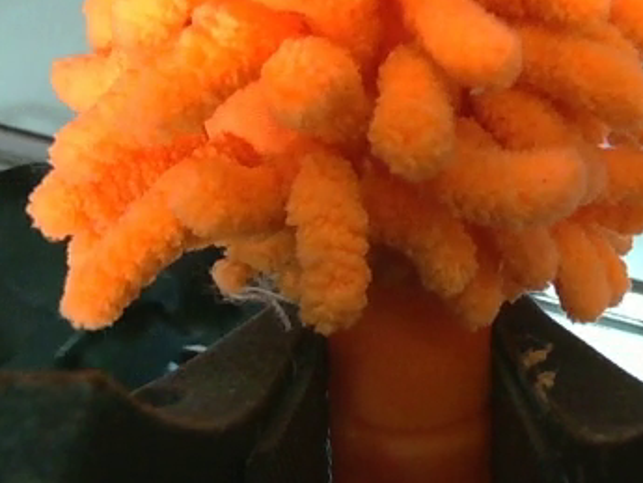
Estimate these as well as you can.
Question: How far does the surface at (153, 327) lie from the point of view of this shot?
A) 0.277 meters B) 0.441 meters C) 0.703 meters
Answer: A

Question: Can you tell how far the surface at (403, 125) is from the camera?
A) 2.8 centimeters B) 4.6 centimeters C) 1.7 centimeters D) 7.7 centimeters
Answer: D

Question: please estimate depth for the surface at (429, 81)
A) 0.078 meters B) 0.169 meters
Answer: A

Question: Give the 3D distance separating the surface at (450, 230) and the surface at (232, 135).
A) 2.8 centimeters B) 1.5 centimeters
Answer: A

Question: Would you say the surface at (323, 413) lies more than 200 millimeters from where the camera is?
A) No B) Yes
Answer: A

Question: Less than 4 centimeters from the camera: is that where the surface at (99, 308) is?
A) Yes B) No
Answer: B

